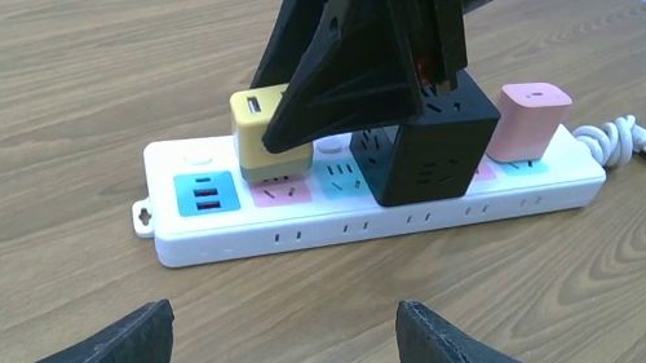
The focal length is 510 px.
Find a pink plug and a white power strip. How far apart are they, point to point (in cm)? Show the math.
Pink plug: at (531, 106), depth ≈ 30.2 cm
White power strip: at (204, 216), depth ≈ 27.4 cm
Offset in the image plane ≈ 20.3 cm
Depth offset = 30.2 - 27.4 = 2.8 cm
Distance = √(offset in the image plane² + depth offset²) = √(20.3² + 2.8²) = 20.5 cm
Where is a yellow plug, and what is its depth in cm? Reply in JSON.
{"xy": [253, 106], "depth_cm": 25.1}
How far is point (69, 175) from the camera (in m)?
0.322
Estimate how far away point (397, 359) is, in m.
0.268
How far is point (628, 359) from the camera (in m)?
0.286
